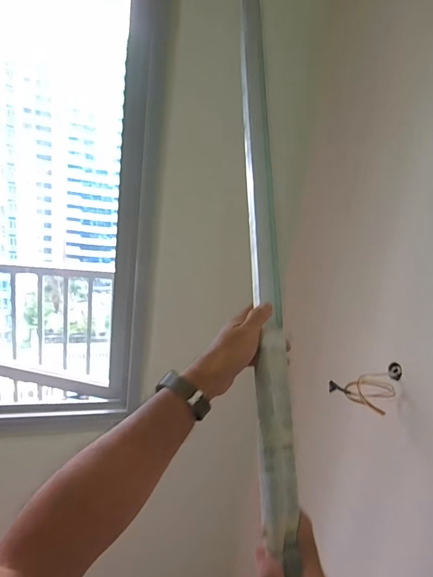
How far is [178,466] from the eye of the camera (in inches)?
59.18

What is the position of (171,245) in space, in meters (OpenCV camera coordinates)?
(-0.115, -0.109, 1.001)

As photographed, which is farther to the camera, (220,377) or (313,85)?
(313,85)

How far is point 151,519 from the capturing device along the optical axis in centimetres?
142.1

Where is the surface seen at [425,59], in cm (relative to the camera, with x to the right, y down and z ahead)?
(37.2, -40.4, 68.7)

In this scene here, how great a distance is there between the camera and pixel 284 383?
1.410 feet

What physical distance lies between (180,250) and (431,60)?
64.8 centimetres

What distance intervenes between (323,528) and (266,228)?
0.692 metres

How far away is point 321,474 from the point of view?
0.823m

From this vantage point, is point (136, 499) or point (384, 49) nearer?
point (136, 499)

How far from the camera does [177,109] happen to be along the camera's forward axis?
930 millimetres

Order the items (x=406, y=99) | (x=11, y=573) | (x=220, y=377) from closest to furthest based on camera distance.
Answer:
(x=11, y=573) < (x=220, y=377) < (x=406, y=99)

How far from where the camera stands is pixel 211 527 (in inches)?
56.02

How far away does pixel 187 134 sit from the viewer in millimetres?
950

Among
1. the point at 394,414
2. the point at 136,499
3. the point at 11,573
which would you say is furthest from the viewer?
the point at 394,414

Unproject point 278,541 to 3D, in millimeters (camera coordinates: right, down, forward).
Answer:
(62, 252, 357)

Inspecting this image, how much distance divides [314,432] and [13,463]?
1.344 metres

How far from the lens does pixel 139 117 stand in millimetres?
939

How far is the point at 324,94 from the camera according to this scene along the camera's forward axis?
0.876 m

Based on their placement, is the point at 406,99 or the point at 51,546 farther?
the point at 406,99

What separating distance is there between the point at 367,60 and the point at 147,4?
0.507m

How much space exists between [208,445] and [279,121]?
121.4 cm

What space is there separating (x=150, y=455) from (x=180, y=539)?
134.6 centimetres
